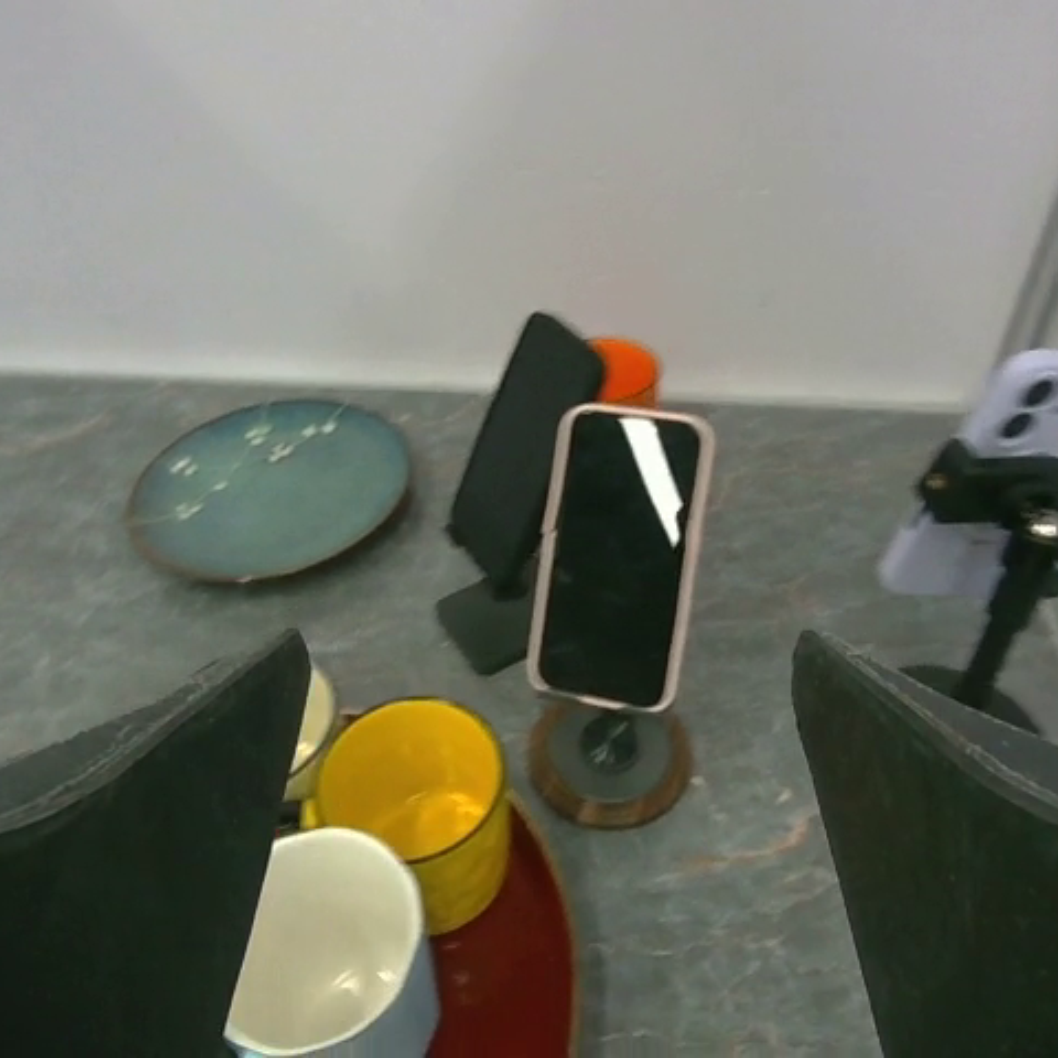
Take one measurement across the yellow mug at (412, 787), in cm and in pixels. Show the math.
Physical span ≈ 10.2 cm
Edge pixels: (345, 730), (505, 868)
Span in pixels = √((505 - 345)² + (868 - 730)²) = 211 px
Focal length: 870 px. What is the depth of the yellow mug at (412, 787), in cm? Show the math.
Distance = focal length · physical span / span in pixels = 870 · 10.2 / 211 = 42.1 cm
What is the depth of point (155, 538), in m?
0.616
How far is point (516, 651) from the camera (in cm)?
55.2
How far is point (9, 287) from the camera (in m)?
0.801
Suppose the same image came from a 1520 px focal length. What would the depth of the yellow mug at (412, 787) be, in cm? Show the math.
Distance = focal length · physical span / span in pixels = 1520 · 10.2 / 211 = 73.5 cm
